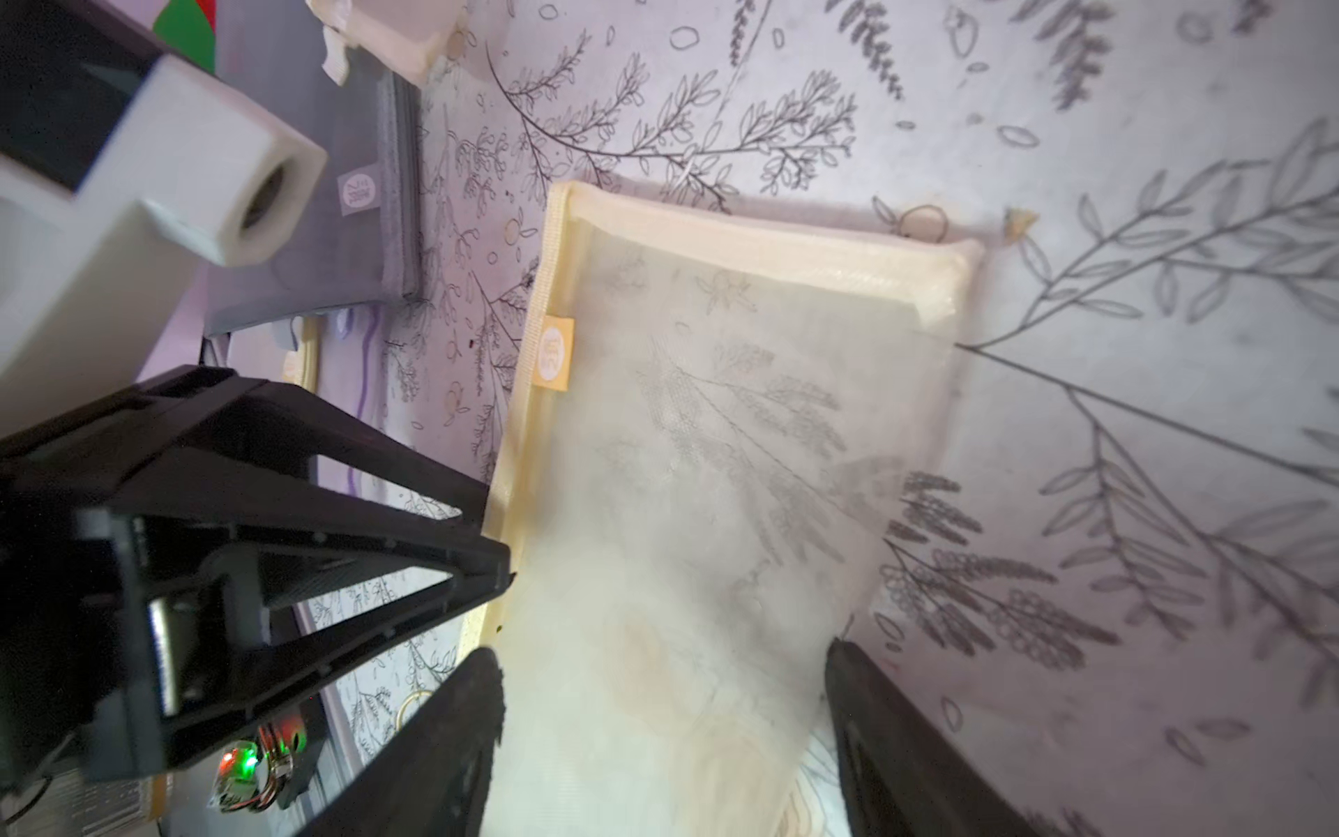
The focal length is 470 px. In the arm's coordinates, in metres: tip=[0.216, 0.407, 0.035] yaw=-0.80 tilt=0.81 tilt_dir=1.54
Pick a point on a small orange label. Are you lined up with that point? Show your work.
Small orange label: pixel (554, 354)
Going straight down, the gripper lands at: (723, 640)
Offset right in the image ~ -0.056 m
Offset up in the image ~ 0.071 m
Image right, in the arm's axes = (cos(yaw), sin(yaw)) = (cos(-0.80), sin(-0.80)) = (0.697, -0.717)
Image up, in the arm's axes = (-sin(yaw), cos(yaw)) = (0.717, 0.697)
Move = offset right * image right + offset up * image up = -0.056 * (0.697, -0.717) + 0.071 * (0.717, 0.697) = (0.012, 0.090) m
Target = tip + move = (0.216, 0.407) + (0.012, 0.090) = (0.228, 0.497) m
Length of the move = sqrt(0.012**2 + 0.090**2) = 0.091 m
Lined up (within 0.02 m)? 0.091 >= 0.02, so no
